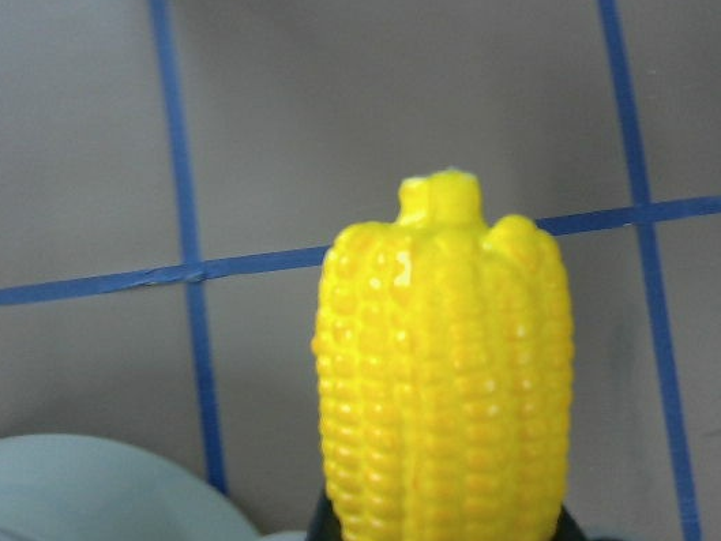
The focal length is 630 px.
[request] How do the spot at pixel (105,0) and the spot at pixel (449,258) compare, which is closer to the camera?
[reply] The spot at pixel (449,258).
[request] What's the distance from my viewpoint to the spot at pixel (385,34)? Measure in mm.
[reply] About 337 millimeters.
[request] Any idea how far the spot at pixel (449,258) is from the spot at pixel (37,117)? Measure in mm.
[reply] About 305 millimeters.
